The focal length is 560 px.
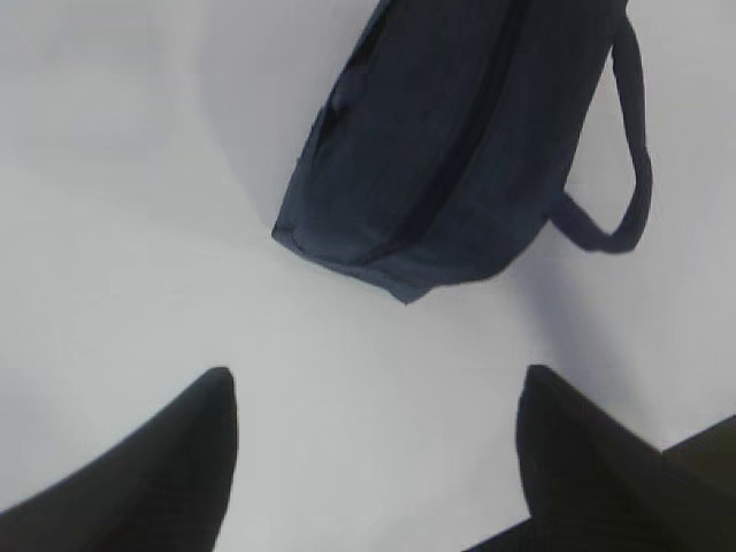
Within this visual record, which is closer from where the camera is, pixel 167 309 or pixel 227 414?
pixel 227 414

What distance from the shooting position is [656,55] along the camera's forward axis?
48.6 cm

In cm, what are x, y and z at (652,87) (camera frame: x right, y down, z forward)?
(24.0, -14.3, 48.2)

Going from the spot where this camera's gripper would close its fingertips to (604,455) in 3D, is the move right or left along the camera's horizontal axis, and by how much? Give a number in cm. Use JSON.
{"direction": "right", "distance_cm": 3.2}

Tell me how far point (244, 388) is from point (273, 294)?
0.235 ft

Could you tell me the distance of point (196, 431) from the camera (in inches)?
3.65

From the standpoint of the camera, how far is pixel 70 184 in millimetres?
430

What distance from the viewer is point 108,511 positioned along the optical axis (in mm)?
68

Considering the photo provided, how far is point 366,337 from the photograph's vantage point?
17.06 inches

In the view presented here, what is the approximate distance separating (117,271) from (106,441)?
121mm

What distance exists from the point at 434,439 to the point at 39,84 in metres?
0.406

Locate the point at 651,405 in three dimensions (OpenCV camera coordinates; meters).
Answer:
(0.223, 0.117, 0.449)

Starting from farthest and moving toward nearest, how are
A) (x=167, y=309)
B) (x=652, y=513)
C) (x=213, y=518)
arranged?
(x=167, y=309), (x=213, y=518), (x=652, y=513)

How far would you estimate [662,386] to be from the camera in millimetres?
452

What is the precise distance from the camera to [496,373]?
43.9cm

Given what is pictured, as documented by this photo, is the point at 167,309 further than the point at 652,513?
Yes

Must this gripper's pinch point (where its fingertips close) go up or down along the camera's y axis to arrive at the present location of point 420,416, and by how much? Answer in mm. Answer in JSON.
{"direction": "down", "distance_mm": 89}

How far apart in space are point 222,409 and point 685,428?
0.454 m

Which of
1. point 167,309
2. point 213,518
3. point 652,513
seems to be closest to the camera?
point 652,513

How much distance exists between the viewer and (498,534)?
1.388 feet

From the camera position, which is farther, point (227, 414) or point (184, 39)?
point (184, 39)

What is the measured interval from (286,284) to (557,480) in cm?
34.9

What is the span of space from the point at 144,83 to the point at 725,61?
19.10 inches

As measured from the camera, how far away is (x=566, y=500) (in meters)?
0.094

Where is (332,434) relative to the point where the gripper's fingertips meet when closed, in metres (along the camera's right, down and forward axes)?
(-0.028, 0.100, 0.301)

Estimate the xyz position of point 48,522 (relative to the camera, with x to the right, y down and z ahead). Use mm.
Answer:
(-37, 31, 66)

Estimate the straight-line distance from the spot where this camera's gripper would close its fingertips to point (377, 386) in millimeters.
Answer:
316
